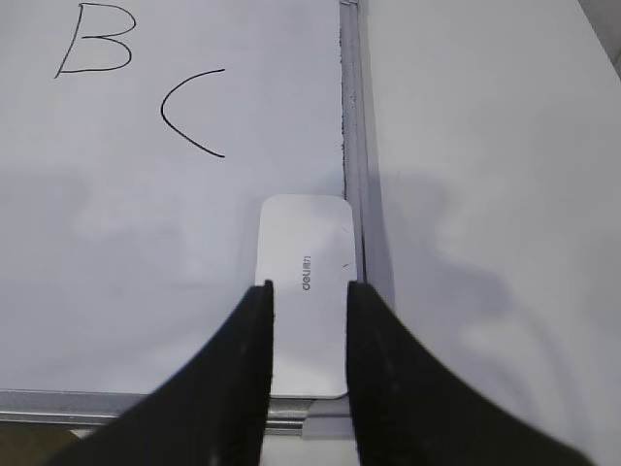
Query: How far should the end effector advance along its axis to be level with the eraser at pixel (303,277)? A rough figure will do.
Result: Around 14 cm
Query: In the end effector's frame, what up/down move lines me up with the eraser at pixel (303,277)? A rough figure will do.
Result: 8 cm down
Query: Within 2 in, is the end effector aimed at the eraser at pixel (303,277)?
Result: No
